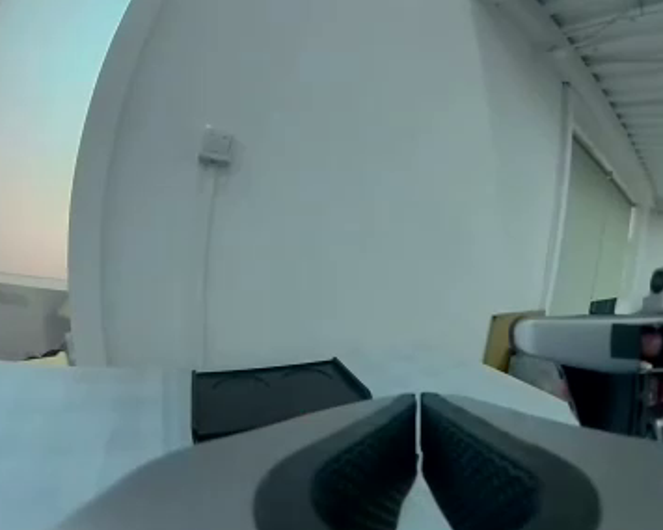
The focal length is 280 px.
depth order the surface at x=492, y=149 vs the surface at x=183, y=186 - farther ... The surface at x=492, y=149.
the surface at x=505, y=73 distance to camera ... 109 cm.
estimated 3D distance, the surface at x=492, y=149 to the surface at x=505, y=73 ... 47 cm.
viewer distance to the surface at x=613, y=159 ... 196 cm.
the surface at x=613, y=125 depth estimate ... 155 cm.
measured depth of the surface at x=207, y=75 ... 69 cm.
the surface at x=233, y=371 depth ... 45 cm.
